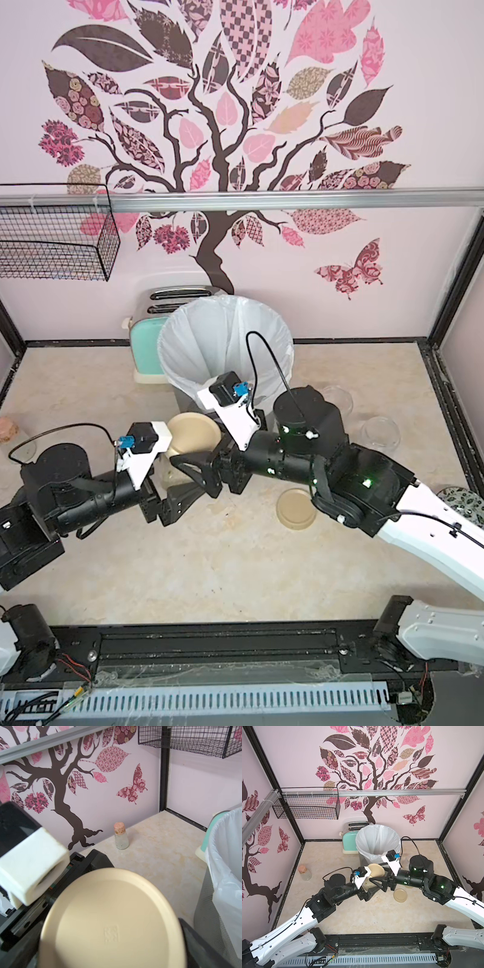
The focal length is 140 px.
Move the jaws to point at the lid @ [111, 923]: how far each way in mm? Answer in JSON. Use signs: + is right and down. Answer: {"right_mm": -1, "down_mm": -18}
